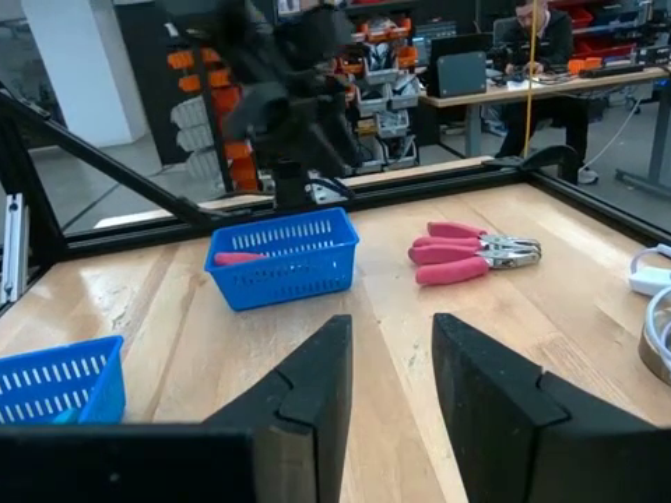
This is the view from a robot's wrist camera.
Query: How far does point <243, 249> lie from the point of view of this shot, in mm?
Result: about 528 mm
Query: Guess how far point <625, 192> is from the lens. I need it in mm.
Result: about 2665 mm
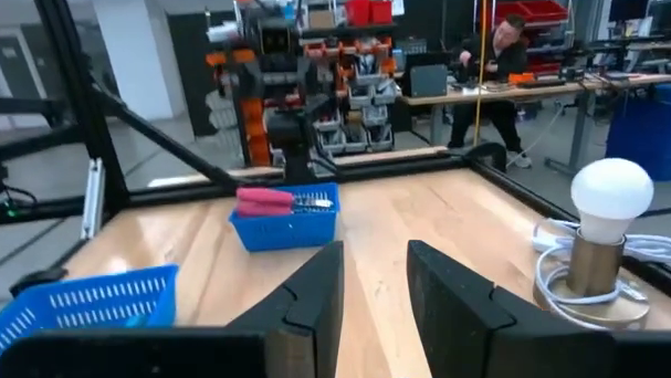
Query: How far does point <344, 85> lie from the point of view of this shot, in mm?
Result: about 2207 mm
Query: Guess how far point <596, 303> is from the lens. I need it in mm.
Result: about 331 mm
